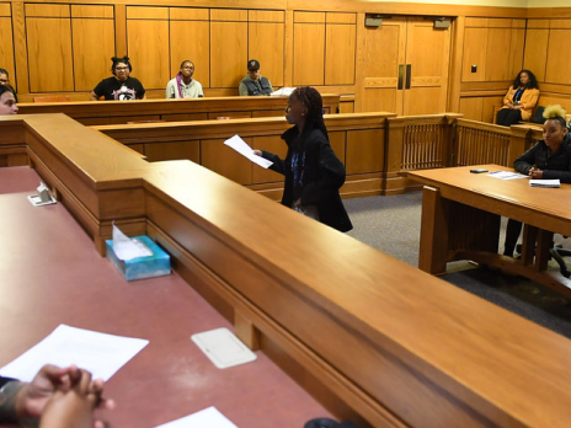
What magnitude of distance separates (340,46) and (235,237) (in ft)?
32.0

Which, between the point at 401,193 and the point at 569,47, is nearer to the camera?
the point at 401,193

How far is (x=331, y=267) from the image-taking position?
1.78m

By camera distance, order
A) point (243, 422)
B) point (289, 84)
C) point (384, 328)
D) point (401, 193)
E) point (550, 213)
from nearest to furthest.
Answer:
point (384, 328), point (243, 422), point (550, 213), point (401, 193), point (289, 84)

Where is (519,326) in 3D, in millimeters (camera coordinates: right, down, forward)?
(494, 237, 1441)

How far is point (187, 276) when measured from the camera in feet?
8.38

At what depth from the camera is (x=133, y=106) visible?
772 cm

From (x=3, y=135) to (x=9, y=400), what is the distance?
3491mm

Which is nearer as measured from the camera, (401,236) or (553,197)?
(553,197)

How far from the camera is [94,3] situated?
30.9ft

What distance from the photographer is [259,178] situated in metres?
7.10

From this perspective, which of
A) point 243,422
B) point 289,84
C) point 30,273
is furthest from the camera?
point 289,84

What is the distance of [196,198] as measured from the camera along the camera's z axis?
252 centimetres

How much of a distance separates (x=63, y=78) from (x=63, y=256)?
23.5ft

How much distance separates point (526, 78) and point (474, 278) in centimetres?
824

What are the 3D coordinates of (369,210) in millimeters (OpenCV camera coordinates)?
(883, -32, 7219)

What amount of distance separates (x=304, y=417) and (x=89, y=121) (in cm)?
643

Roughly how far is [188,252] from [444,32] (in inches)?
426

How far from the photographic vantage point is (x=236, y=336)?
2.12 meters

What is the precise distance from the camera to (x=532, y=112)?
1244cm

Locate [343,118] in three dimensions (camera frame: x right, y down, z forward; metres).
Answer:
(0.62, -1.01, 7.30)

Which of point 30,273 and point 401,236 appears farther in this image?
point 401,236

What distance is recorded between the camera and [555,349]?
4.37 ft
